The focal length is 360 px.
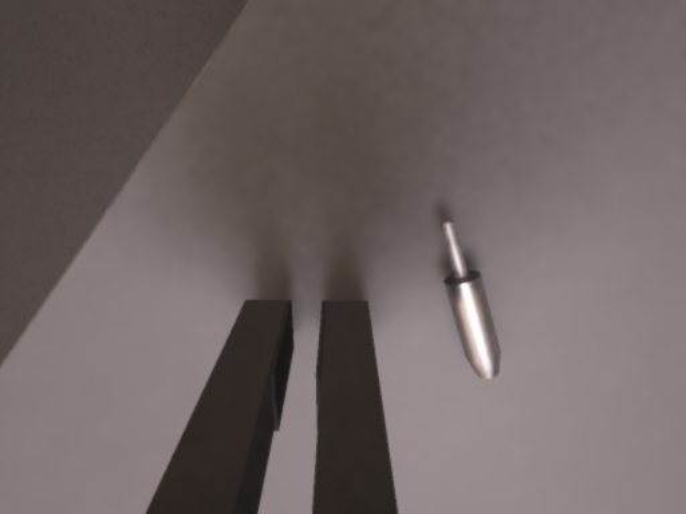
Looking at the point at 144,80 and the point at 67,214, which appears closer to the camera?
the point at 144,80

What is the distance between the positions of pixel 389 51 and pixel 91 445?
0.191m

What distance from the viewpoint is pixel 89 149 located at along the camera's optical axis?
0.843m

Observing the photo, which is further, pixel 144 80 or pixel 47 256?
pixel 47 256

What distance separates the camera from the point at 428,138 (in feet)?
0.342

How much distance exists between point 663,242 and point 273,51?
125mm

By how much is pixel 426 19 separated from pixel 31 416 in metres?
0.214

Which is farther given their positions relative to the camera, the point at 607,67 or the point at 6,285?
the point at 6,285

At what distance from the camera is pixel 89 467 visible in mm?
158

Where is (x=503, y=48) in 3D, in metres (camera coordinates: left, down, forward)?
(-0.043, -0.056, 0.096)

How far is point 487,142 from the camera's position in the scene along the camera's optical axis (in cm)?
10.2

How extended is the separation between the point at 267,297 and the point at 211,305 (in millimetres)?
22

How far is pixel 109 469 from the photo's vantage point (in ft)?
0.512

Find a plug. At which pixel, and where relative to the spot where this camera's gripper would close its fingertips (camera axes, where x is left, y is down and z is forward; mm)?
(470, 309), offset (-49, -7, -14)

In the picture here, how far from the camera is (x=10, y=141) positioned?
2.840 feet

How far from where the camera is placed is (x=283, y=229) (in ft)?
0.385

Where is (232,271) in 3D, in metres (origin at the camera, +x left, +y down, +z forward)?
(0.038, 0.005, 0.124)

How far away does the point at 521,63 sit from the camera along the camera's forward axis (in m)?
0.096
